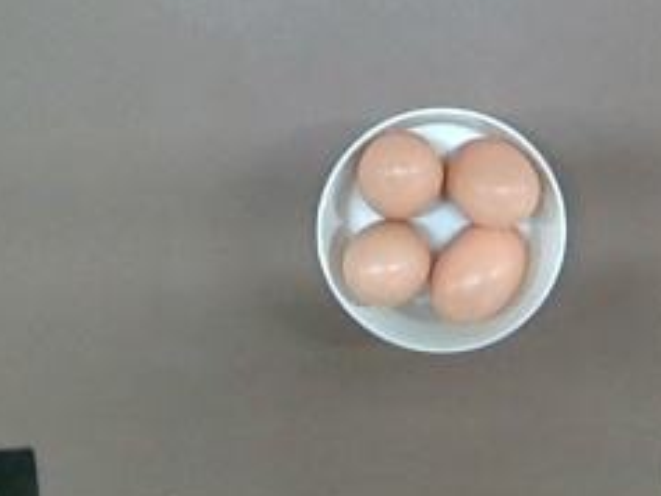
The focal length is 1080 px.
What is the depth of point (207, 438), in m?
0.571
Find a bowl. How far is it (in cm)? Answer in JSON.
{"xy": [414, 327], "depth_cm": 52.9}
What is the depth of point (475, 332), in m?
0.527
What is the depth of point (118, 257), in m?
0.561
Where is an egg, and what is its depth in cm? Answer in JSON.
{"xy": [481, 266], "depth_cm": 51.6}
